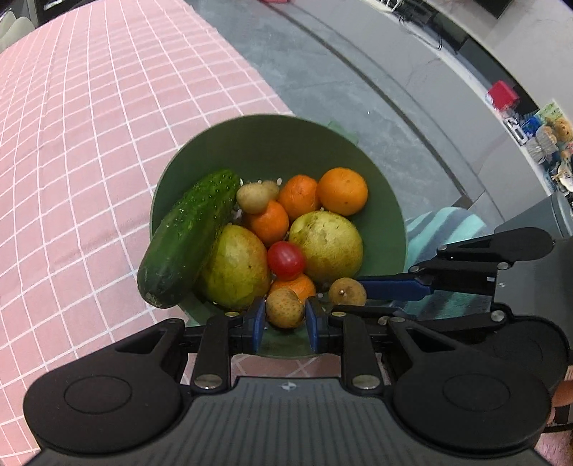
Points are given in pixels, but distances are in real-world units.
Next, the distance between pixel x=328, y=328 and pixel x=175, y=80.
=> 38.1 centimeters
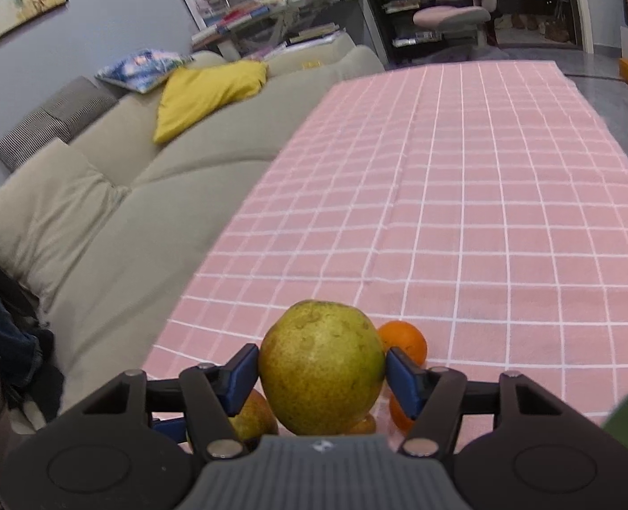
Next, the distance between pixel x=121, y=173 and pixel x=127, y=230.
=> 45.2 centimeters
